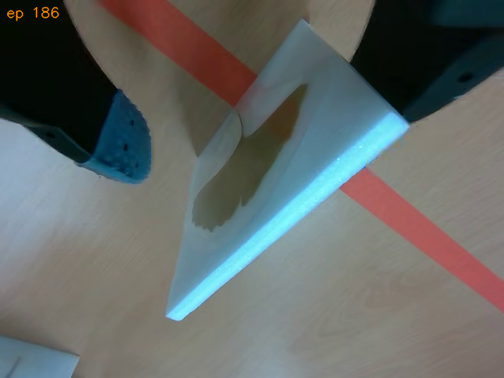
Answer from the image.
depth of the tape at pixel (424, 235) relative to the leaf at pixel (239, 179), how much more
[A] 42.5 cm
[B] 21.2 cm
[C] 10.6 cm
[C] 10.6 cm
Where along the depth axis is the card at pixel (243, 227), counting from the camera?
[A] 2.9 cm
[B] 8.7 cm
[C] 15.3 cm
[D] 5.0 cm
[B] 8.7 cm
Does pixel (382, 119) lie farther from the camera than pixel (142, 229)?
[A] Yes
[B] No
[B] No
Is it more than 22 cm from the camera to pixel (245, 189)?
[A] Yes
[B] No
[B] No
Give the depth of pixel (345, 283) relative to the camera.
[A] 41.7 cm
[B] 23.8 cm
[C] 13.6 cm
[B] 23.8 cm
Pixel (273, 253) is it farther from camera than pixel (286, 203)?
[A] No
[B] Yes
[B] Yes
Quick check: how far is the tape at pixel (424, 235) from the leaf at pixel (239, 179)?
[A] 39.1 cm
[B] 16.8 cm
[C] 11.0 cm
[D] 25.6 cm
[B] 16.8 cm
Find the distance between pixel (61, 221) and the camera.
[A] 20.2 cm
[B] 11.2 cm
[A] 20.2 cm
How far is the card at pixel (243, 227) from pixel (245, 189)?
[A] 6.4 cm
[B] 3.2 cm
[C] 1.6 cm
[C] 1.6 cm
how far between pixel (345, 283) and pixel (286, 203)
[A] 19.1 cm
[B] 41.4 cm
[A] 19.1 cm
